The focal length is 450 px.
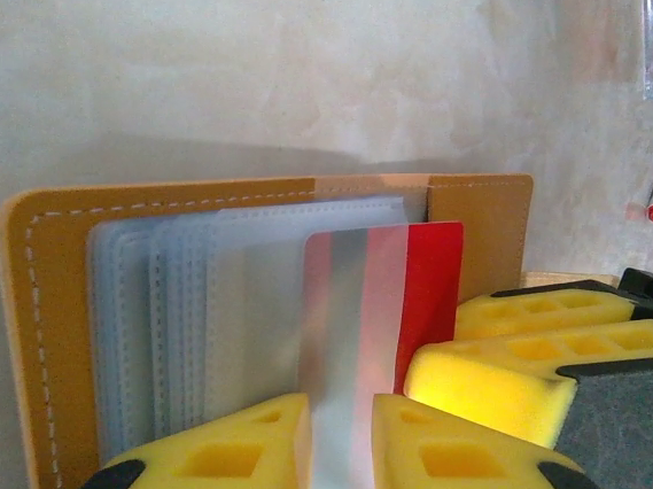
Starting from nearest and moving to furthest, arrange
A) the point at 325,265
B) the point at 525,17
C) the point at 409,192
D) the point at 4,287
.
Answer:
the point at 4,287, the point at 325,265, the point at 409,192, the point at 525,17

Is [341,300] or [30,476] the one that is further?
[341,300]

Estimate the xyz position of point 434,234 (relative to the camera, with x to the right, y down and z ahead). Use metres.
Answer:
(0.027, -0.002, 0.112)

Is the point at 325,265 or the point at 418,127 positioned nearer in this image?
the point at 325,265

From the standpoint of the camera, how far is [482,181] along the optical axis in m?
0.143

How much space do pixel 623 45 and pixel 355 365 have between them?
10.08 inches

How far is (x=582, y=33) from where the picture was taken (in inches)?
8.05

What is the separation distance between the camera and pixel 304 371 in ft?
0.304

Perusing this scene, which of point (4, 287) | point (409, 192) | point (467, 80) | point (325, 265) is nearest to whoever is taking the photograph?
point (4, 287)

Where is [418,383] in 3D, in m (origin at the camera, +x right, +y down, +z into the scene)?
(0.024, 0.036, 0.115)

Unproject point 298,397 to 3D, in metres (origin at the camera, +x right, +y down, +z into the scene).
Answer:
(-0.005, 0.029, 0.086)

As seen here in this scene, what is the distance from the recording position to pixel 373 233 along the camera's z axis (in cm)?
9.7

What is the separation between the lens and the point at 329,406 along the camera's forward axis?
99 millimetres

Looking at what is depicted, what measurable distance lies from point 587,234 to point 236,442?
0.797ft

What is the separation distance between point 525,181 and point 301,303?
109mm

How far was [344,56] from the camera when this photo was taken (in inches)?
4.23

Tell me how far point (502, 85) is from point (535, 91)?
2.9cm

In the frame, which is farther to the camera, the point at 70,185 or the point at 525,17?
the point at 525,17

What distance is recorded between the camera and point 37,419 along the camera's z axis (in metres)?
0.065

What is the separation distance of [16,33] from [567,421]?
0.394 ft

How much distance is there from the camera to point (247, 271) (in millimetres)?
80

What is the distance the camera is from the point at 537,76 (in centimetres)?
17.9

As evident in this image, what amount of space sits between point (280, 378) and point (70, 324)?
39 millimetres
